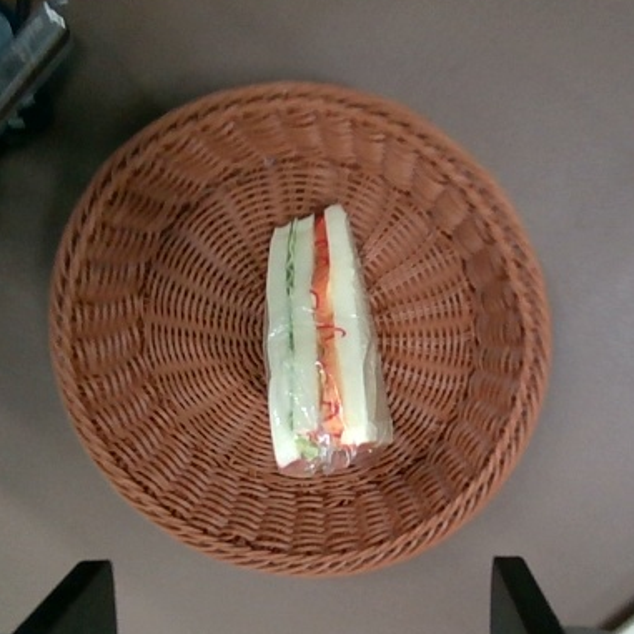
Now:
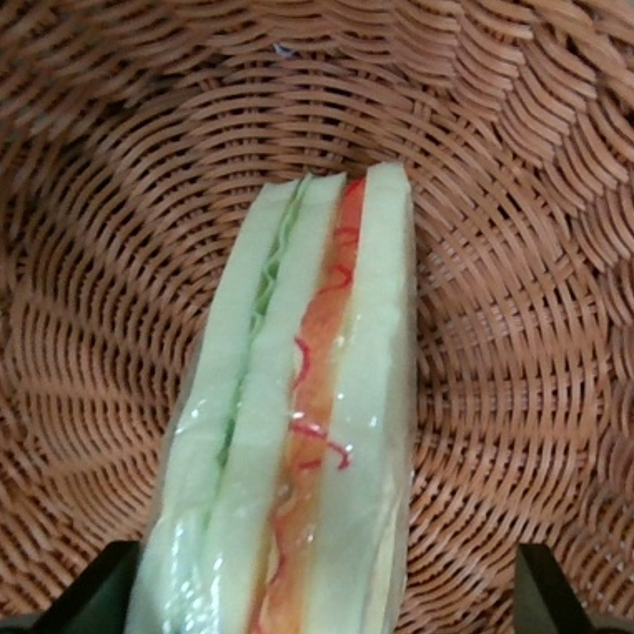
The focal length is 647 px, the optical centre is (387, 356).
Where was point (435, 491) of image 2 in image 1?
[395, 369]
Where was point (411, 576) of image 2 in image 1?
[396, 421]
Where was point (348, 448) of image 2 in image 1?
[344, 328]
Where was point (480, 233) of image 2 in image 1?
[385, 230]
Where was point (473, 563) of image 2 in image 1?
[426, 406]
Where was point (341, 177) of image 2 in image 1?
[312, 216]
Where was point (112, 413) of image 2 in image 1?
[211, 373]
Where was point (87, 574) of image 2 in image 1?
on the gripper
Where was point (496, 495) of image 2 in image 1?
[427, 363]
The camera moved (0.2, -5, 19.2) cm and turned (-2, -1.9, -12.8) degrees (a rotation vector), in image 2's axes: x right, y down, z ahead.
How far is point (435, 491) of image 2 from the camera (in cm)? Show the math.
In image 1: (395, 369)
Lens distortion: small
Without the rotation = (395, 369) rotated by (2, 1.9, 12.8) degrees = (416, 350)
Shift in y = 350 - 491 = -141 px
Pixels from centre = 350 - 356 = -6 px
Depth = (focal length * move down - pixels from centre * move ahead) / shift = (647 * (-5) - (-6) * 19.2) / (-141) = (-3235 - (-115.2)) / (-141) = -3119.8 / (-141) = 22.1 cm
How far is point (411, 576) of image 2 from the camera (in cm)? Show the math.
In image 1: (396, 421)
Lens distortion: small
Without the rotation = (396, 421) rotated by (2, 1.9, 12.8) degrees = (405, 401)
Shift in y = 401 - 576 = -175 px
Pixels from centre = 401 - 356 = 45 px
Depth = (focal length * move down - pixels from centre * move ahead) / shift = (647 * (-5) - 45 * 19.2) / (-175) = (-3235 - 864) / (-175) = -4099 / (-175) = 23.4 cm
